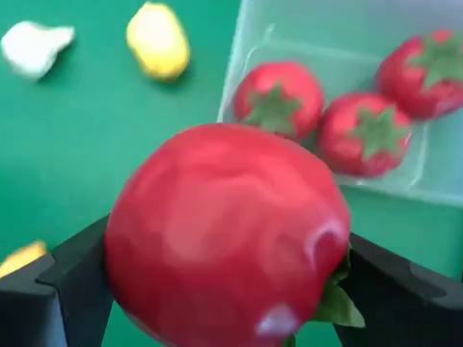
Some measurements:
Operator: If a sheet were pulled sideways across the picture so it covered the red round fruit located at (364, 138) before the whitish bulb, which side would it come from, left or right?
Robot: right
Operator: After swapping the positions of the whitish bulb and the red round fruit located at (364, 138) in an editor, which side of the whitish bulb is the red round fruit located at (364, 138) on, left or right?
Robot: left
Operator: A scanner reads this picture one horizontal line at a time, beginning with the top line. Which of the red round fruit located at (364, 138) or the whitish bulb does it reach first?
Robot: the whitish bulb
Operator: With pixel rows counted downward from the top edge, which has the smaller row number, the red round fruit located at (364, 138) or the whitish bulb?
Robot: the whitish bulb
